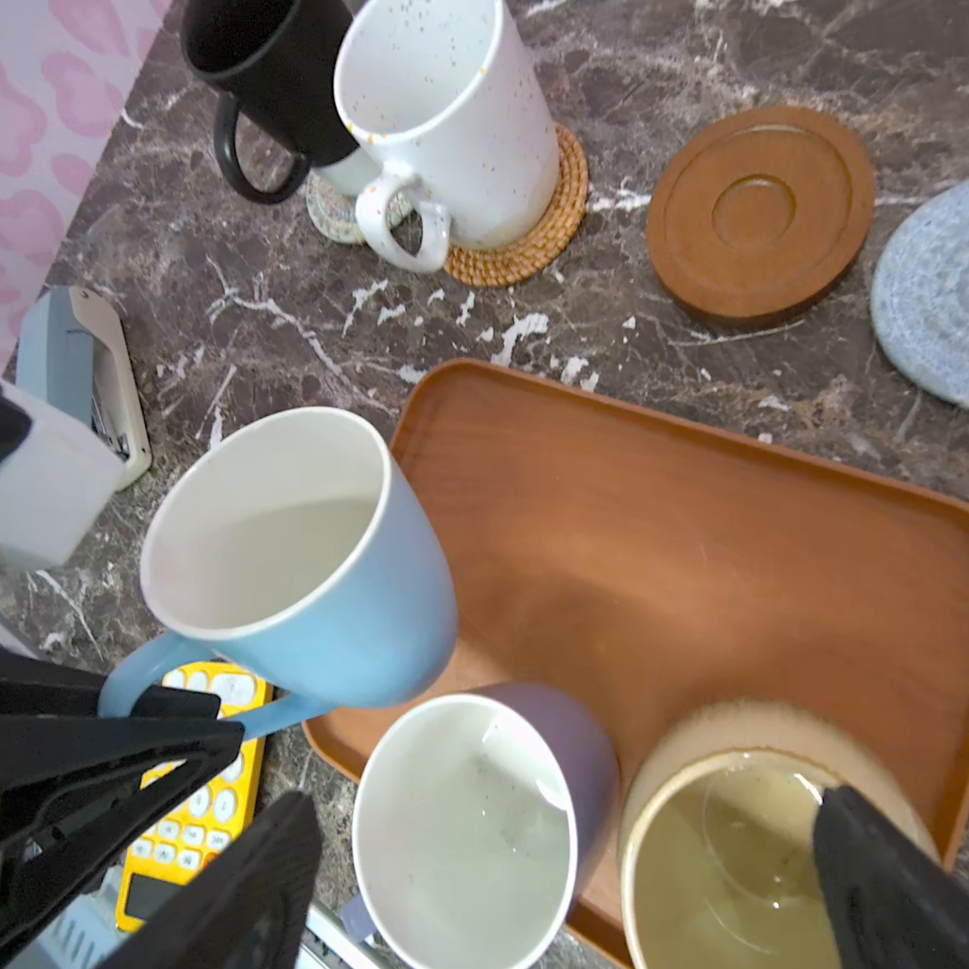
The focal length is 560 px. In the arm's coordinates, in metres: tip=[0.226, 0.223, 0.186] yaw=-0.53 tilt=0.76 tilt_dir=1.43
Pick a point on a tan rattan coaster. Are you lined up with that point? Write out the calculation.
Tan rattan coaster: at (547, 224)
Going straight down, the gripper lands at: (667, 730)
Offset right in the picture ≈ -0.072 m
Offset up in the picture ≈ 0.249 m
Picture right, in the arm's axes = (cos(yaw), sin(yaw)) = (cos(-0.53), sin(-0.53)) = (0.863, -0.506)
Picture up, in the arm's axes = (-sin(yaw), cos(yaw)) = (0.506, 0.863)
Move = offset right × picture right + offset up × picture up = -0.072 × (0.863, -0.506) + 0.249 × (0.506, 0.863) = (0.064, 0.251) m
New position = tip + move = (0.226, 0.223) + (0.064, 0.251) = (0.290, 0.474) m
Distance to move = √(0.064² + 0.251²) = 0.259 m
Lined up (within 0.02 m)? 0.259 ≥ 0.02, so no
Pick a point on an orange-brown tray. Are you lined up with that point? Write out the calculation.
Orange-brown tray: at (676, 536)
Going straight down, the gripper lands at: (667, 730)
Offset right in the picture ≈ -0.004 m
Offset up in the picture ≈ 0.074 m
Picture right, in the arm's axes = (cos(yaw), sin(yaw)) = (cos(-0.53), sin(-0.53)) = (0.863, -0.506)
Picture up, in the arm's axes = (-sin(yaw), cos(yaw)) = (0.506, 0.863)
Move = offset right × picture right + offset up × picture up = -0.004 × (0.863, -0.506) + 0.074 × (0.506, 0.863) = (0.034, 0.066) m
New position = tip + move = (0.226, 0.223) + (0.034, 0.066) = (0.260, 0.289) m
Distance to move = √(0.034² + 0.066²) = 0.074 m
Lined up (within 0.02 m)? 0.074 ≥ 0.02, so no
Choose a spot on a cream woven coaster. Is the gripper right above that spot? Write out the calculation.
Cream woven coaster: at (331, 212)
Going straight down, the gripper lands at: (667, 730)
Offset right in the picture ≈ -0.231 m
Offset up in the picture ≈ 0.295 m
Picture right, in the arm's axes = (cos(yaw), sin(yaw)) = (cos(-0.53), sin(-0.53)) = (0.863, -0.506)
Picture up, in the arm's axes = (-sin(yaw), cos(yaw)) = (0.506, 0.863)
Move = offset right × picture right + offset up × picture up = -0.231 × (0.863, -0.506) + 0.295 × (0.506, 0.863) = (-0.050, 0.371) m
New position = tip + move = (0.226, 0.223) + (-0.050, 0.371) = (0.176, 0.594) m
Distance to move = √((-0.050)² + 0.371²) = 0.374 m
Lined up (within 0.02 m)? 0.374 ≥ 0.02, so no
